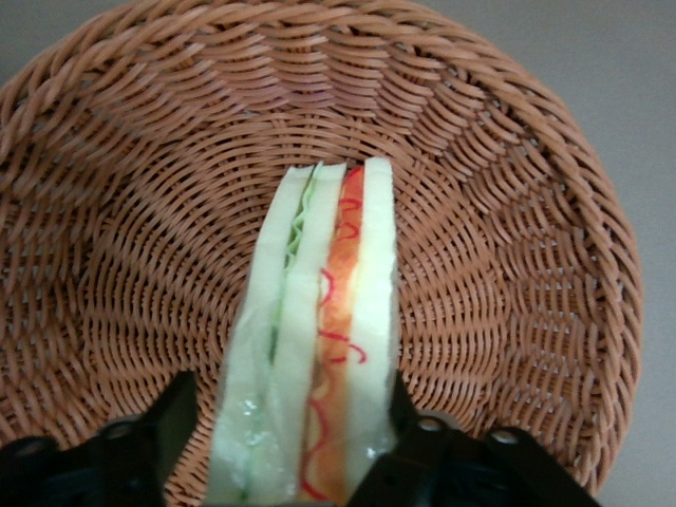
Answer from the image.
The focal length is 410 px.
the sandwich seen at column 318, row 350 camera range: 5.2 inches
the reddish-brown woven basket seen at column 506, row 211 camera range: 7.3 inches
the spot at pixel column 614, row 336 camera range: 6.5 inches
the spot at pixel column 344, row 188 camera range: 6.5 inches
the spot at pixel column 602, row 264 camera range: 6.3 inches
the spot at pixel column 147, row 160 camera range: 7.3 inches
